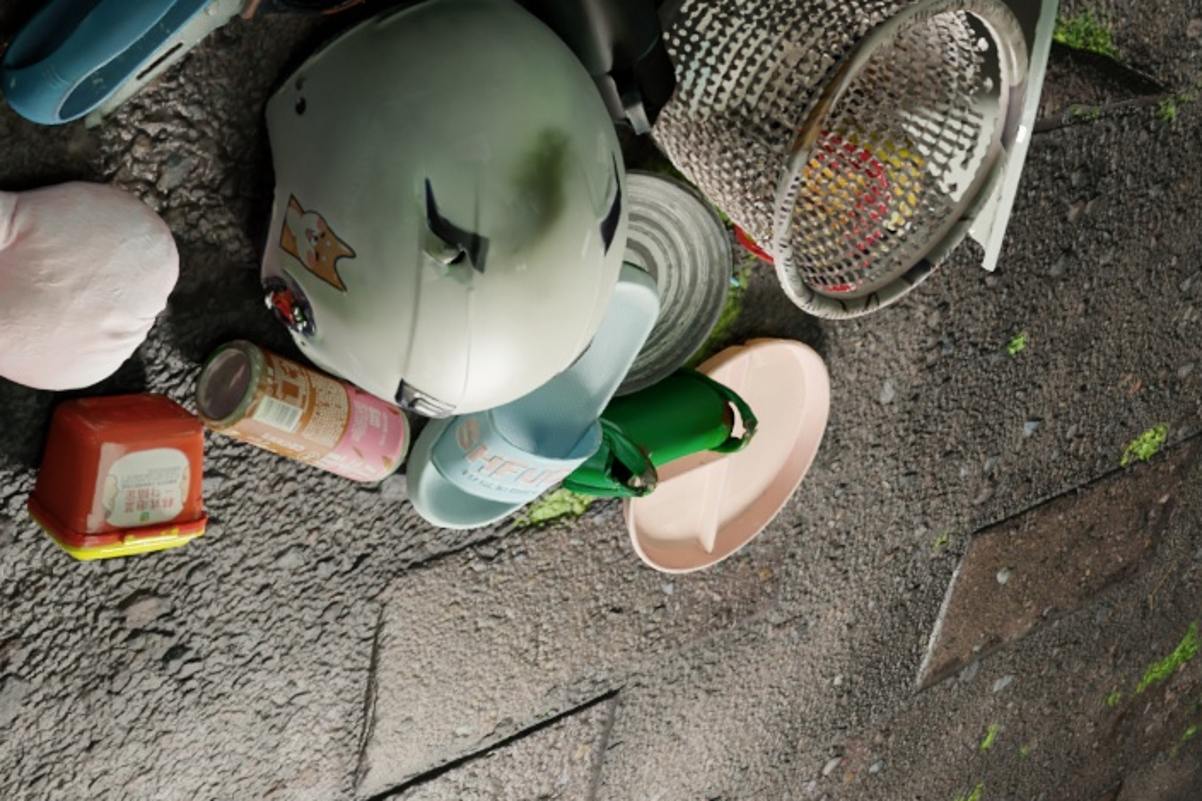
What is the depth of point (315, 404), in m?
0.966
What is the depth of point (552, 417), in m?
1.044
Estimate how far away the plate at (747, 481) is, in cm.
133.5
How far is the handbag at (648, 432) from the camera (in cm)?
117.2
